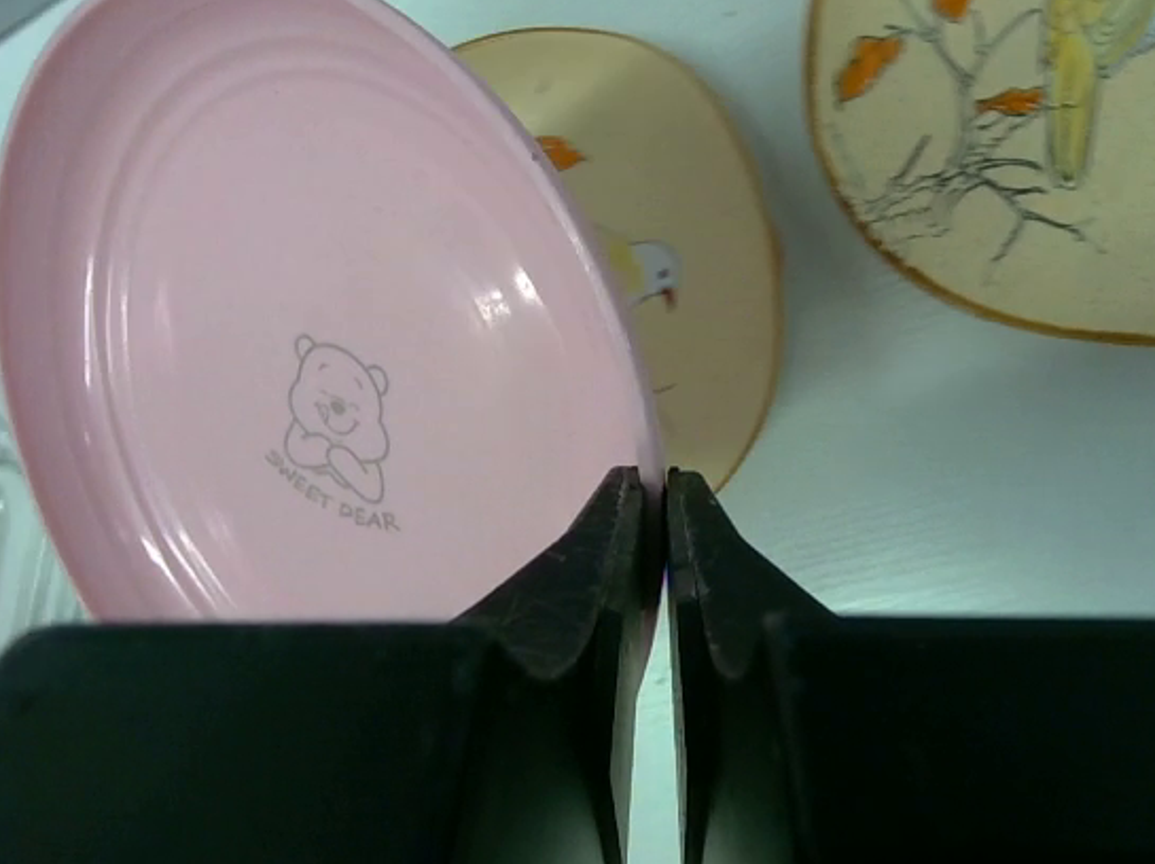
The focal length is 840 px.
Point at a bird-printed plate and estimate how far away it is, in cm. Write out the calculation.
Location: (641, 138)
Endpoints: (564, 30), (764, 416)
Size in the image = sqrt((764 - 564)^2 + (416 - 30)^2) = 435 px
Actual size: about 15.4 cm
Distance from the camera = focal length * actual size / size in the image = 840 * 15.4 / 435 = 29.7 cm
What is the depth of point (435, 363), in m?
0.178
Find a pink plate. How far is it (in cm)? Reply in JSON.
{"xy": [325, 378], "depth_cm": 19.7}
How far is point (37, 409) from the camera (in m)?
0.224
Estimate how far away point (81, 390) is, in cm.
22.6
